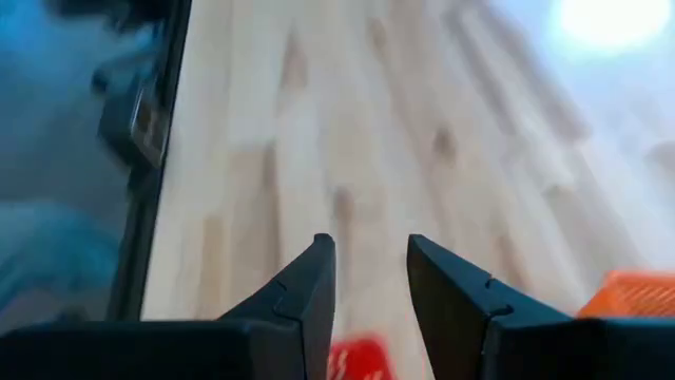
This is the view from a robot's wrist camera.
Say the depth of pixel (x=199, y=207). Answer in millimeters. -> 270
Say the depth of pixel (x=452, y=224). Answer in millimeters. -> 272
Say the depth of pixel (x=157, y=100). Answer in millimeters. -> 329
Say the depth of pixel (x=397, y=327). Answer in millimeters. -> 228
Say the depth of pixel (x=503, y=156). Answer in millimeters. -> 310
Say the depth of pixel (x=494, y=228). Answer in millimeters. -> 271
